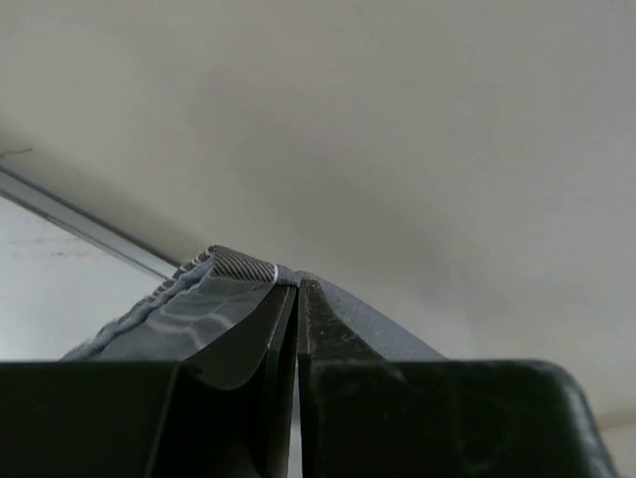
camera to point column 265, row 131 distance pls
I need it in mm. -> 425 mm
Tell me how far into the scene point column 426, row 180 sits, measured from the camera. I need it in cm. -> 44.5 cm
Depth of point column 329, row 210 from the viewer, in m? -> 0.496 m
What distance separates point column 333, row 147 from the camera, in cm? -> 42.9 cm
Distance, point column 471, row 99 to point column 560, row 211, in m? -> 0.172 m
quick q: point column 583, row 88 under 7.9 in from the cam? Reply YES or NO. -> NO
